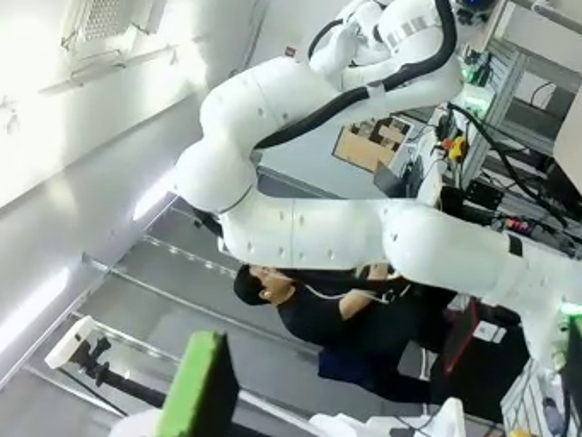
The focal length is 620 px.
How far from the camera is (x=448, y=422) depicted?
1122mm

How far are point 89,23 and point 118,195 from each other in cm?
163.1

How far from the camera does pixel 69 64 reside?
2870 mm

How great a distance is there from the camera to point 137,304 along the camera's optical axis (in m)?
4.17

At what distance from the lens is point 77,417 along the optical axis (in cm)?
311.1

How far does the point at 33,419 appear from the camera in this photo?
9.736 ft

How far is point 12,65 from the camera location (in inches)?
94.79

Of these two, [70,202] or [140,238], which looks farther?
[140,238]

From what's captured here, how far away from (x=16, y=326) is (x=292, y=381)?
1.84 metres

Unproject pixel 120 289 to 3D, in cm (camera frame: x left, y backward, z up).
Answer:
(121.0, -422.9, -50.9)

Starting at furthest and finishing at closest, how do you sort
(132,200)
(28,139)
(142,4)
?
(132,200) > (142,4) > (28,139)

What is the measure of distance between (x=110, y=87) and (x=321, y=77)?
279.3cm

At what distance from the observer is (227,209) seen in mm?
928

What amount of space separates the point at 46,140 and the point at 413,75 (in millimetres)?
2508

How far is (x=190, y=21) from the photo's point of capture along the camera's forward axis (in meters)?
4.23

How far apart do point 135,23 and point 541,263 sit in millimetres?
3011

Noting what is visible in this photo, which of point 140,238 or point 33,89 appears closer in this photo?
point 33,89

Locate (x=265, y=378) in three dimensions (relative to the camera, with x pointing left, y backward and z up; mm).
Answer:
(185, -4040, -1070)

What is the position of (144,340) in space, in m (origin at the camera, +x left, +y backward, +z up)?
(0.968, -3.916, -0.803)

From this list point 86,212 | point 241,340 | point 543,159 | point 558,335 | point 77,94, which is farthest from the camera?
point 241,340

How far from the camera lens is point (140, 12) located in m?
3.35

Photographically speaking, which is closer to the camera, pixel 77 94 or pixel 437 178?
pixel 437 178

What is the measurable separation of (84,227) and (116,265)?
62.4cm
